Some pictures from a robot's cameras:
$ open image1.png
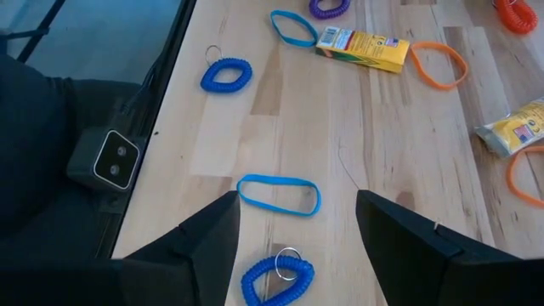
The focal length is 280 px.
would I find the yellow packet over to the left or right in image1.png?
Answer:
right
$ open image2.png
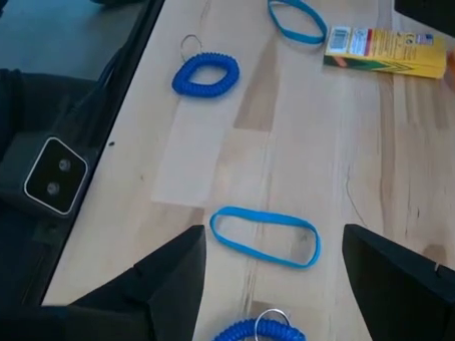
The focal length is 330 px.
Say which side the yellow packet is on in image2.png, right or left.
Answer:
right
